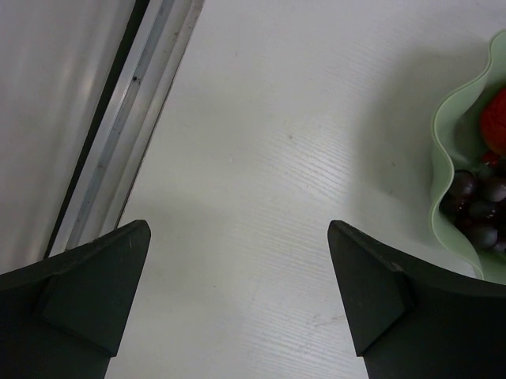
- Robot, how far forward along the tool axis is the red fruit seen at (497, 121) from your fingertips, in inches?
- 4.8 inches
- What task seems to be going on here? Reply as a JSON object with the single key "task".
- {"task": "picking or placing fruit"}
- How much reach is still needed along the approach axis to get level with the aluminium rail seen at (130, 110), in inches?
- 4.6 inches
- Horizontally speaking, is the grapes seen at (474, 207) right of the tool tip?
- yep
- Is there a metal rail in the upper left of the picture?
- Yes, a silvery rail runs diagonally there.
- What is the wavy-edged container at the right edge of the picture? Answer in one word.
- Bowl
